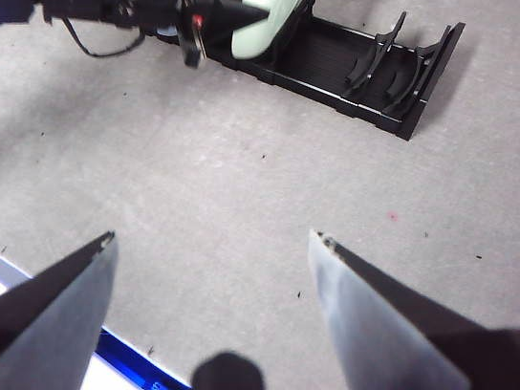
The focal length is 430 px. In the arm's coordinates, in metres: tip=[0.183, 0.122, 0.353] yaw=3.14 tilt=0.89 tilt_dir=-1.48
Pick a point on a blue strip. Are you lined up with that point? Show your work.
Blue strip: pixel (128, 360)
Spot straight below the gripper: (257, 354)
Offset right in the picture ≈ -0.133 m
Offset up in the picture ≈ -0.005 m
Picture right, in the arm's axes = (cos(yaw), sin(yaw)) = (cos(3.14), sin(3.14)) = (-1.000, 0.002)
Picture up, in the arm's axes = (-sin(yaw), cos(yaw)) = (-0.002, -1.000)
Move = offset right × picture right + offset up × picture up = -0.133 × (-1.000, 0.002) + (-0.005) × (-0.002, -1.000) = (0.133, 0.005) m
Target = tip + move = (0.183, 0.122) + (0.133, 0.005) = (0.316, 0.127) m
Distance to move = √(0.133² + 0.005²) = 0.133 m
Lined up (within 0.02 m)? 0.133 ≥ 0.02, so no
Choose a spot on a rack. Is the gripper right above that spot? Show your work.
Rack: pixel (367, 75)
Spot straight below the gripper: (257, 354)
Offset right in the picture ≈ 0.142 m
Offset up in the picture ≈ 0.294 m
Picture right, in the arm's axes = (cos(yaw), sin(yaw)) = (cos(3.14), sin(3.14)) = (-1.000, 0.002)
Picture up, in the arm's axes = (-sin(yaw), cos(yaw)) = (-0.002, -1.000)
Move = offset right × picture right + offset up × picture up = 0.142 × (-1.000, 0.002) + 0.294 × (-0.002, -1.000) = (-0.143, -0.294) m
Target = tip + move = (0.183, 0.122) + (-0.143, -0.294) = (0.040, -0.172) m
Distance to move = √((-0.143)² + (-0.294)²) = 0.327 m
Lined up (within 0.02 m)? 0.327 ≥ 0.02, so no
